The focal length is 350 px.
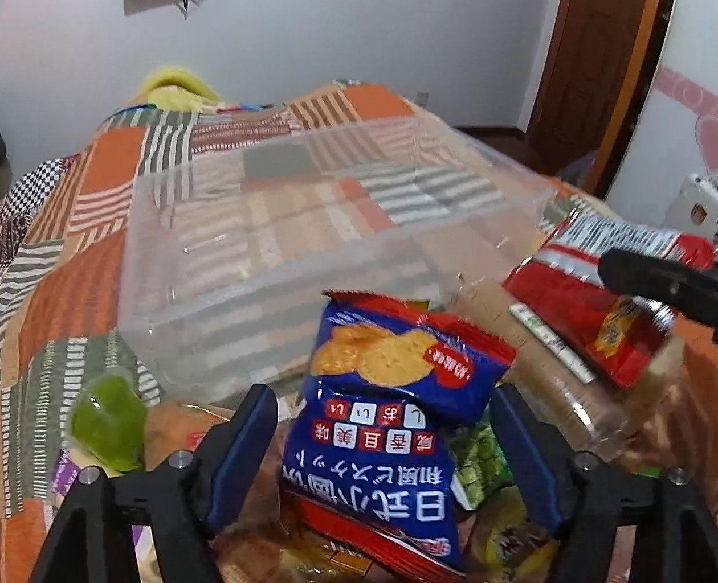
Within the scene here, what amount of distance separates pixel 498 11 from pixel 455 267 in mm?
2068

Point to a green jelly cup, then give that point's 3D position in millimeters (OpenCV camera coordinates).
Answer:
[105,425], at (-131, 66, 135)

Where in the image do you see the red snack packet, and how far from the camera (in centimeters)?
(584, 295), 14.6 centimeters

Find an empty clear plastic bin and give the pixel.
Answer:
[248, 249]

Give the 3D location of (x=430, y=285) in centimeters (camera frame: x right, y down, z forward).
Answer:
(4.9, -0.4, 23.6)

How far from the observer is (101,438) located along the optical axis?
13.2 cm

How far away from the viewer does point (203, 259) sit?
0.855ft

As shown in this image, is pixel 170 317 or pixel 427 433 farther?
pixel 170 317

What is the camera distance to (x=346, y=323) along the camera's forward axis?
0.140m

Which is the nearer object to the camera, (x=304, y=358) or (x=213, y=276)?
(x=304, y=358)

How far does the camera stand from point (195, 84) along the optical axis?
1187 millimetres

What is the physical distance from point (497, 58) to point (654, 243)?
2.156 meters

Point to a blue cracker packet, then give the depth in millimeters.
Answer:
[384, 414], 103 millimeters

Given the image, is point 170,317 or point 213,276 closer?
point 170,317

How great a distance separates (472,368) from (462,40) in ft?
6.683

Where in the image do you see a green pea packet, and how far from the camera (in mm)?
(476, 460), 124 mm

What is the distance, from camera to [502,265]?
0.253m

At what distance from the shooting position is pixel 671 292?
95 millimetres

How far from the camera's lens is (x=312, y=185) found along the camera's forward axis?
1.119 feet

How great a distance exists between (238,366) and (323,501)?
0.106m

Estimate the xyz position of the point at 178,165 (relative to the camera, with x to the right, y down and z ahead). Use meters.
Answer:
(-0.291, -0.201, 0.481)

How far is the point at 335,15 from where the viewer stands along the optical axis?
1203 millimetres
